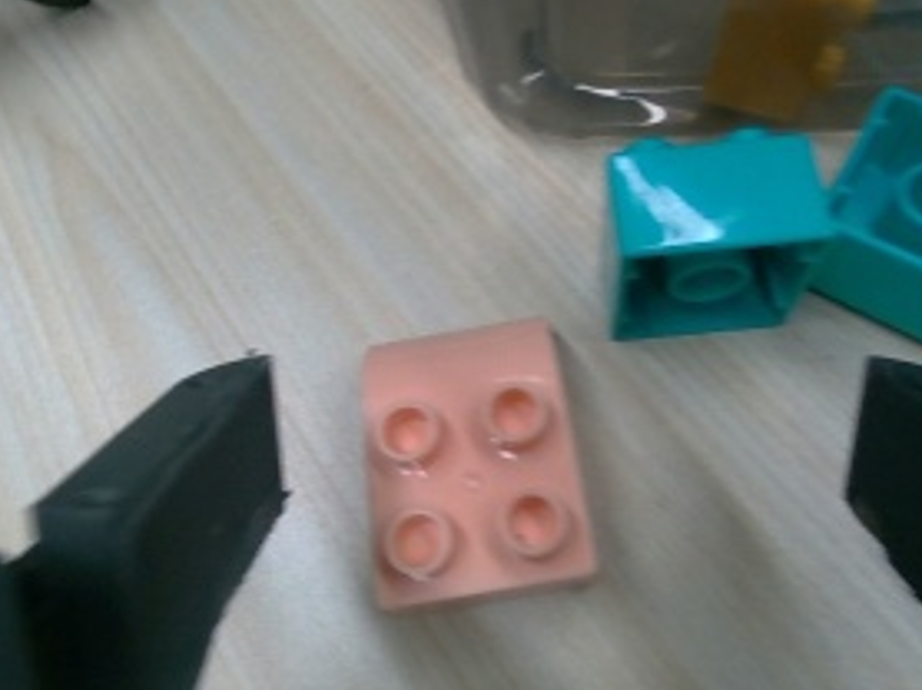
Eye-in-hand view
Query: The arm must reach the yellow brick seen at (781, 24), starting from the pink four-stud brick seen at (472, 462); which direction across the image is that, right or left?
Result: right
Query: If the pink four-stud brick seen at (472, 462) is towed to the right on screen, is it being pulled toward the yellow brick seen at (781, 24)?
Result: yes
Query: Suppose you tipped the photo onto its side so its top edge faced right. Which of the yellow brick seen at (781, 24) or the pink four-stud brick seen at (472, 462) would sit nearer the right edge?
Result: the yellow brick
